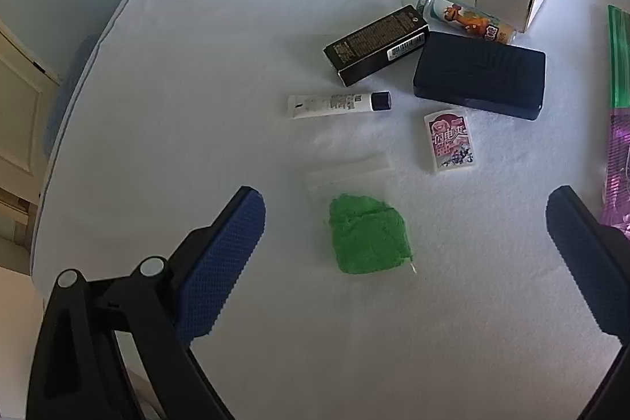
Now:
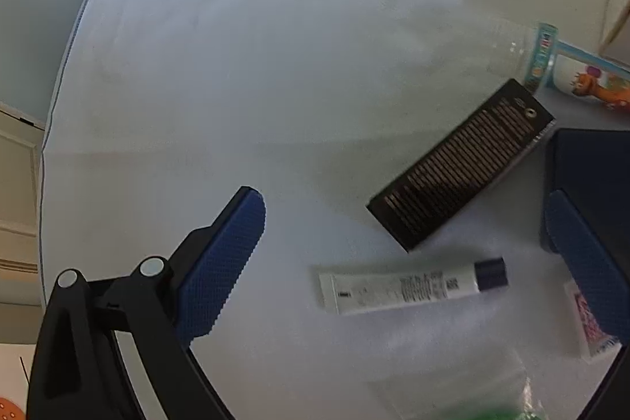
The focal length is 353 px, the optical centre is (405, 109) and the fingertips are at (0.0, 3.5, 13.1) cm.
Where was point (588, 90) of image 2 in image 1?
[453, 17]
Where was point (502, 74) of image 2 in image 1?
[406, 3]
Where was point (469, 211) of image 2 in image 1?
[378, 72]
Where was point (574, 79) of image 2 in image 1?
[445, 10]
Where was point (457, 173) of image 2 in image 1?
[372, 38]
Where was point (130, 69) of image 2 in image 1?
out of view
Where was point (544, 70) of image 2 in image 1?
[426, 1]
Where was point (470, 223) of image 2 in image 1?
[377, 78]
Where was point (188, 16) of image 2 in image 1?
out of view
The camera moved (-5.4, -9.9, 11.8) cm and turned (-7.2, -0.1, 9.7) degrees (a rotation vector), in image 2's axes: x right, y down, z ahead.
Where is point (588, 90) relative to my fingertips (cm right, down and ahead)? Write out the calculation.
In image 1: (453, 17)
Lens distortion: too large to triangulate
Depth ~ 13.7 cm
Right of the camera ~ 7.9 cm
Down from the camera ~ -0.8 cm
From the fingertips = (right, down, depth) - fingertips = (7.9, -0.8, 13.7) - (0.0, 3.5, 13.1) = (7.9, -4.3, 0.6) cm
Between the fingers? no
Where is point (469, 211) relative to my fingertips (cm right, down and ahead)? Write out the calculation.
In image 1: (378, 72)
Lens distortion: small
Without the rotation = (378, 72) rotated by (7.2, 0.1, -9.7) degrees = (368, 32)
Disparity in y = 32 - 211 = -179 px
Pixels from centre = 32 - 109 = -77 px
Depth = (focal length * move down - pixels from centre * move ahead) / disparity = (353 * (-9.9) - (-77) * 11.8) / (-179) = (-3494.7 - (-908.6)) / (-179) = -2586.1 / (-179) = 14.4 cm
Right of the camera ~ 2.7 cm
Down from the camera ~ 4.3 cm
From the fingertips = (right, down, depth) - fingertips = (2.7, 4.3, 14.4) - (0.0, 3.5, 13.1) = (2.7, 0.8, 1.3) cm
Between the fingers? maybe
